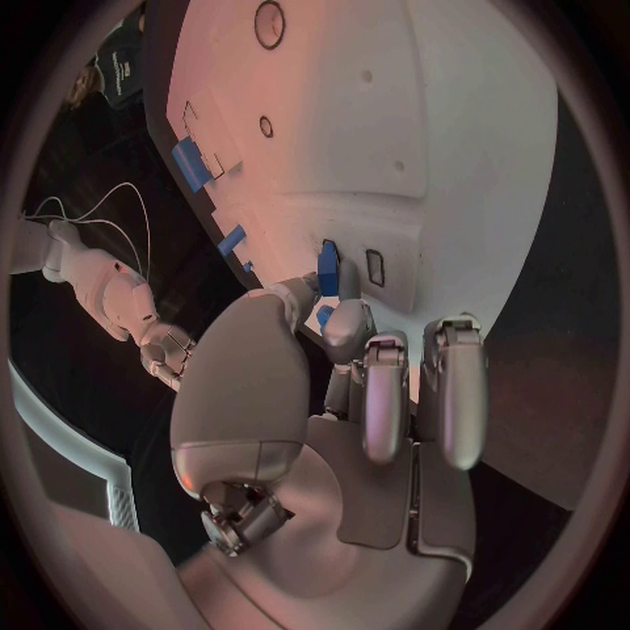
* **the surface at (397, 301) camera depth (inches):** 4.5
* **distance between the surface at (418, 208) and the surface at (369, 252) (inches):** 1.5
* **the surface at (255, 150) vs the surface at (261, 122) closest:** surface at (261, 122)
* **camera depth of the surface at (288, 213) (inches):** 5.8
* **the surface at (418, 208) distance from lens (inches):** 2.8
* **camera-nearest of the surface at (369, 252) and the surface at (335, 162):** surface at (335, 162)
